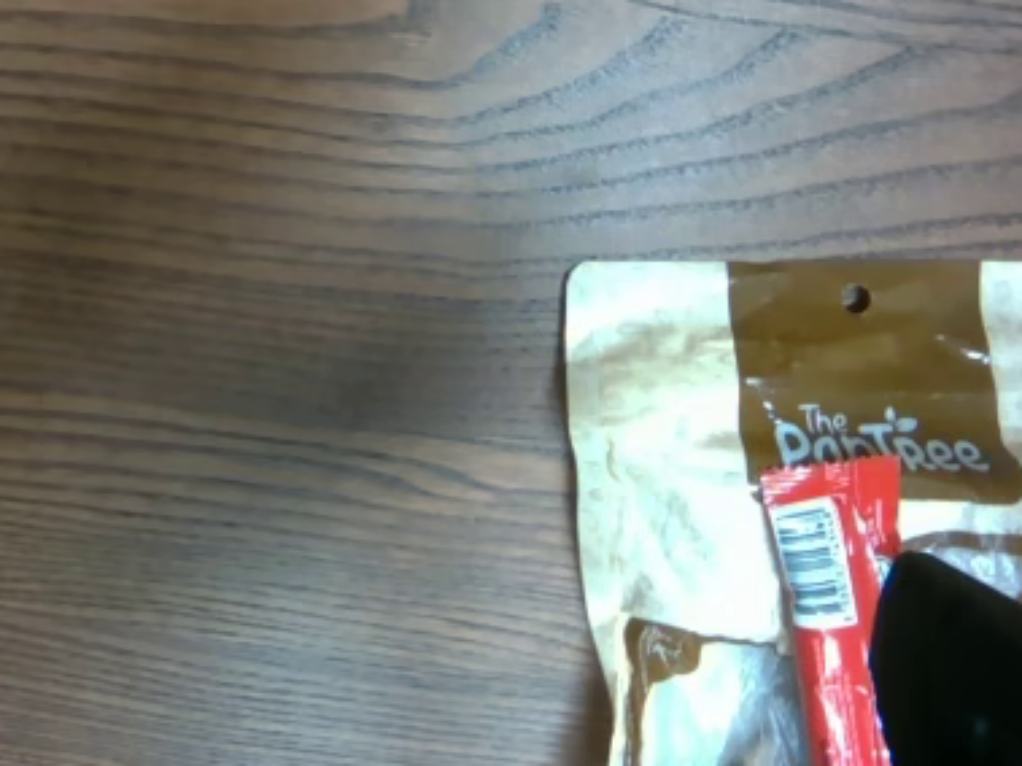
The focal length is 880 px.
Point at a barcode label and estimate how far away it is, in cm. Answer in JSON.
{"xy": [804, 521], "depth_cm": 22.4}
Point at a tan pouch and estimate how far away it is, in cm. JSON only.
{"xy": [942, 362], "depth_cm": 23.6}
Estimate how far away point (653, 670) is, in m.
0.249
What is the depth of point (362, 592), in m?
0.260
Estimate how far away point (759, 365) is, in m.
0.234
